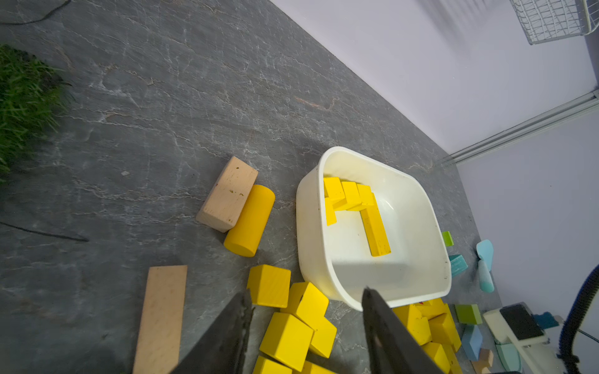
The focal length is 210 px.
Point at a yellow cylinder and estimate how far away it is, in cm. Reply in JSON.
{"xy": [242, 240], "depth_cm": 18.3}
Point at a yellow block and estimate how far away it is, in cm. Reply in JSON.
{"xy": [288, 337], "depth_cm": 17.5}
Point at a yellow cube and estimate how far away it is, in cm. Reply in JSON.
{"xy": [309, 301], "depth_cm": 19.6}
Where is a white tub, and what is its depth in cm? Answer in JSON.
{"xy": [408, 275], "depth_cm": 34.2}
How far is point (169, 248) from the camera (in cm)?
17.3
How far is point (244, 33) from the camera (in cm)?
32.0
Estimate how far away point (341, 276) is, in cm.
26.8
